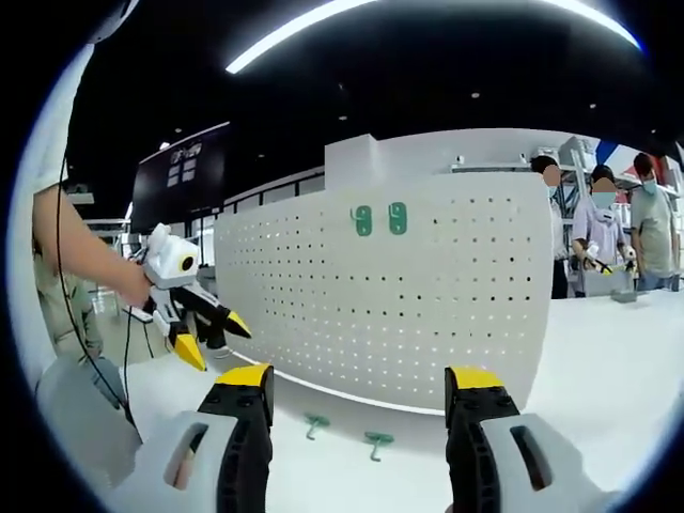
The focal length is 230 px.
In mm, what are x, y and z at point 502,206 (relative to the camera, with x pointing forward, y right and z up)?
(242, 192, 72)

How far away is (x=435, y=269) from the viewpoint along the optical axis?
290mm

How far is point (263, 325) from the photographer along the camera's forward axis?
0.454 m

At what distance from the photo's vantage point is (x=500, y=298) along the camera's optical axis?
0.251 metres

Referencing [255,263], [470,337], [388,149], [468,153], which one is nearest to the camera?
[470,337]

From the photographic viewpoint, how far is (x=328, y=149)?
3.005m

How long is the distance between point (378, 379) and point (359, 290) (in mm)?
157

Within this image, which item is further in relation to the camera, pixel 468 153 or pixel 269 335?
pixel 468 153

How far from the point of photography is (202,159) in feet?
2.049

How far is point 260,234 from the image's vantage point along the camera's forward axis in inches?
17.11

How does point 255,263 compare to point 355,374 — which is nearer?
point 355,374

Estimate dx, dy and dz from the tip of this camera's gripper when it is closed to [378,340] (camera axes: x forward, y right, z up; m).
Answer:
(0.207, 0.027, -0.066)

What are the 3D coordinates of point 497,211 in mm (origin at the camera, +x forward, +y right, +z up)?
(246, 185, 66)

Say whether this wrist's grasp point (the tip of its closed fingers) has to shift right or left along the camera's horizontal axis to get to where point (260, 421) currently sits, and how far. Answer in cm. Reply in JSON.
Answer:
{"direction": "left", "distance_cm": 4.1}

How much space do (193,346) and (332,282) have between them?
231 mm

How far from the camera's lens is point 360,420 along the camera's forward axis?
0.997ft

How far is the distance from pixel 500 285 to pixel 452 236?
93mm

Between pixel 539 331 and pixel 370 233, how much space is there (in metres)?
0.290

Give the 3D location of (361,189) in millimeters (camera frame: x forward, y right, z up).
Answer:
(328, 11, 108)

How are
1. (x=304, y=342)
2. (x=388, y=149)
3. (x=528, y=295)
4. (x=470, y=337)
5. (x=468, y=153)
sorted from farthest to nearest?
1. (x=388, y=149)
2. (x=468, y=153)
3. (x=304, y=342)
4. (x=470, y=337)
5. (x=528, y=295)

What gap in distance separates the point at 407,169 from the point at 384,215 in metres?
2.696

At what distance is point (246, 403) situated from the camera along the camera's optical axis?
0.059m

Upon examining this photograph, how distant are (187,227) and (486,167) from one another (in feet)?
8.059

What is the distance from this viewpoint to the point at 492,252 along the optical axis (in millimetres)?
254

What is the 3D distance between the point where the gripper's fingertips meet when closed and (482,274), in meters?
0.209

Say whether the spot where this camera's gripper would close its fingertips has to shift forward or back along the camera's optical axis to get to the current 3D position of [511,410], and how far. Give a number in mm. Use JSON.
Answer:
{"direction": "back", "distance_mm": 77}
